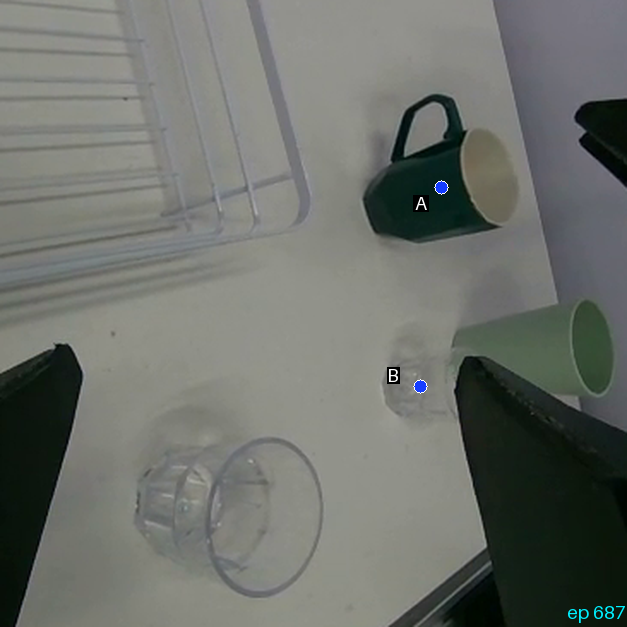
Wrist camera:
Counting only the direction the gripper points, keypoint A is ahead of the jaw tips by 319 millimetres.
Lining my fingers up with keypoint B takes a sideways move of 113 millimetres right.
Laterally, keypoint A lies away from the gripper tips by 120 millimetres right.
